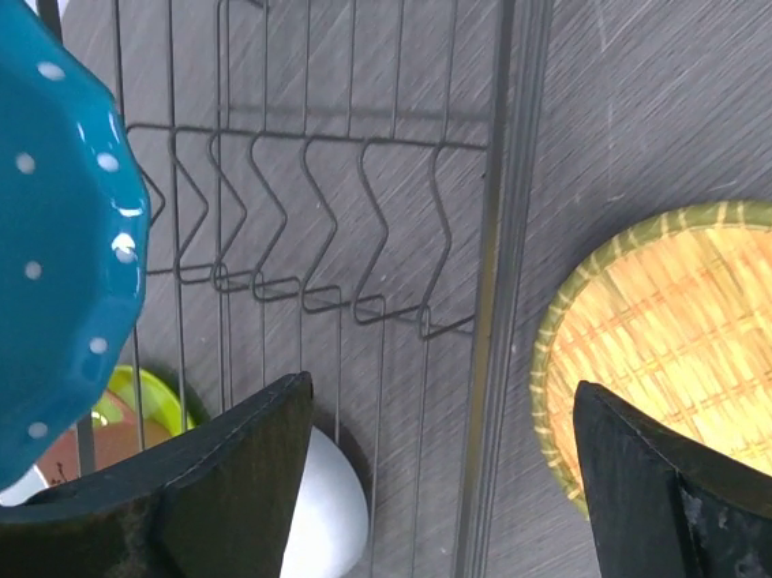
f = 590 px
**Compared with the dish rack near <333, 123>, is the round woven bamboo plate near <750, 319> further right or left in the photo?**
right

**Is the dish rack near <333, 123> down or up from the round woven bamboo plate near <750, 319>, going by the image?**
up

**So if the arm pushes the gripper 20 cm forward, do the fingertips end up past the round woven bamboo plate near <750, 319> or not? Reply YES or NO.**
YES

